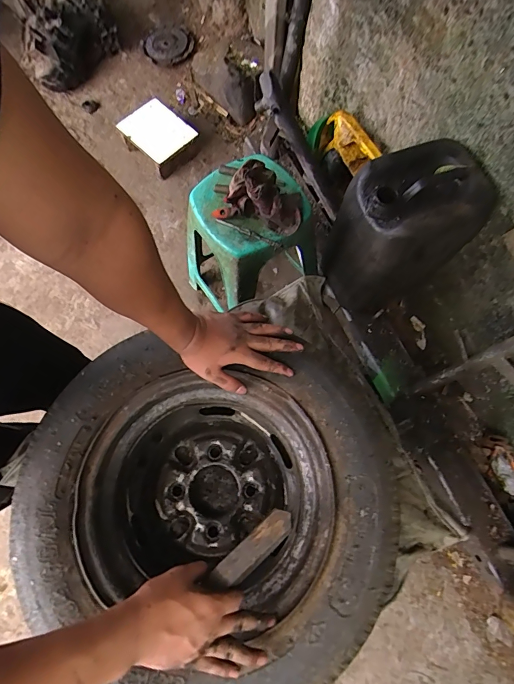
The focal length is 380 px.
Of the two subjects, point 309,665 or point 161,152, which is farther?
point 161,152

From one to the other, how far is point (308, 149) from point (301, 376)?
889 millimetres

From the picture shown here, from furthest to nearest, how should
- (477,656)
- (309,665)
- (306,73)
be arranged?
(306,73) > (477,656) > (309,665)

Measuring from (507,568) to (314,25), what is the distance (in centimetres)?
155.8

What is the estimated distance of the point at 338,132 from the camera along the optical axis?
1.037 meters

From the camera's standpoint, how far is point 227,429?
623 mm

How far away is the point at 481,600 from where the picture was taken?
974 mm

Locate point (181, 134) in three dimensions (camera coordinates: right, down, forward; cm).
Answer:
(-27.1, -75.1, 136.0)

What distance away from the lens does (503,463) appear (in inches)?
41.69

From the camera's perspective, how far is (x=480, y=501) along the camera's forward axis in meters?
0.969

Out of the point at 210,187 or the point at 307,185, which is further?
the point at 307,185

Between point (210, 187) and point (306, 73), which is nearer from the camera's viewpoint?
point (210, 187)

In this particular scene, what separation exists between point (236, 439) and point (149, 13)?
6.699 ft

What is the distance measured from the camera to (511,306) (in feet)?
2.919

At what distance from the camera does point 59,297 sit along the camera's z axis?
128.6 cm

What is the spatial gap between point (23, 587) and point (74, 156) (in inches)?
18.99

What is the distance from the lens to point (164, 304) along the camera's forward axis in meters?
0.419

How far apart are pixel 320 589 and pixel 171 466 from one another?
27.6 cm

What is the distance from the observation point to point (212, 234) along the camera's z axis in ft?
2.772

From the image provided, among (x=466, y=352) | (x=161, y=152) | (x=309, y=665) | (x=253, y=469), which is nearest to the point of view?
(x=309, y=665)

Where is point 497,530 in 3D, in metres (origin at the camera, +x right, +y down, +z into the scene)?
(0.605, 0.476, 0.947)

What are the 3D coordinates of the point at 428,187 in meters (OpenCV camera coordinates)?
(0.361, -0.325, 0.792)

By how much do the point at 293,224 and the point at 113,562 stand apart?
68.5 centimetres
